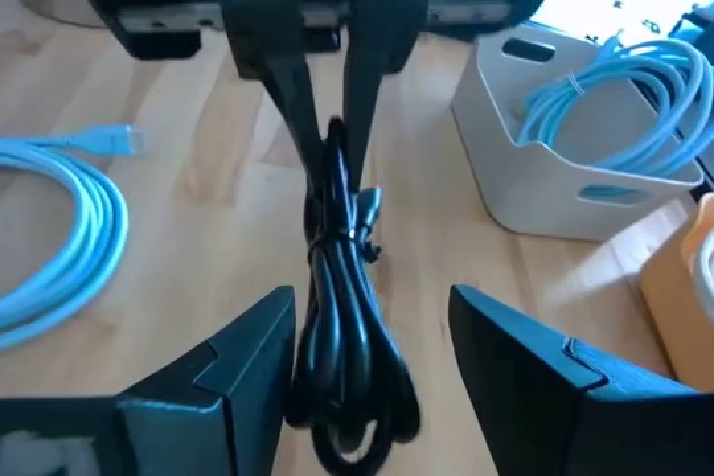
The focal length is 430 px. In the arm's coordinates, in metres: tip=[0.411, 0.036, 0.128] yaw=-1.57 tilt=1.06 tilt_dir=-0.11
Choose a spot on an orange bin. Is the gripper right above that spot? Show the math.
Orange bin: at (709, 365)
Going straight down, the gripper lands at: (309, 449)
Error right in the picture ≈ 0.250 m
Error up in the picture ≈ 0.055 m
Picture right, in the arm's axes = (cos(yaw), sin(yaw)) = (cos(-1.57), sin(-1.57)) = (0.001, -1.000)
Picture up, in the arm's axes = (-sin(yaw), cos(yaw)) = (1.000, 0.001)
Move = error right × picture right + error up × picture up = 0.250 × (0.001, -1.000) + 0.055 × (1.000, 0.001) = (0.055, -0.250) m
Target = tip + move = (0.411, 0.036) + (0.055, -0.250) = (0.466, -0.214) m
Length of the move = √(0.055² + (-0.250)²) = 0.256 m
Lined up (within 0.02 m)? 0.256 ≥ 0.02, so no
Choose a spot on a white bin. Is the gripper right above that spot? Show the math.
White bin: at (533, 180)
Going straight down, the gripper lands at: (309, 449)
Error right in the picture ≈ 0.144 m
Error up in the picture ≈ 0.169 m
Picture right, in the arm's axes = (cos(yaw), sin(yaw)) = (cos(-1.57), sin(-1.57)) = (0.001, -1.000)
Picture up, in the arm's axes = (-sin(yaw), cos(yaw)) = (1.000, 0.001)
Move = error right × picture right + error up × picture up = 0.144 × (0.001, -1.000) + 0.169 × (1.000, 0.001) = (0.169, -0.144) m
Target = tip + move = (0.411, 0.036) + (0.169, -0.144) = (0.580, -0.108) m
Length of the move = √(0.169² + (-0.144)²) = 0.222 m
Lined up (within 0.02 m)? 0.222 ≥ 0.02, so no
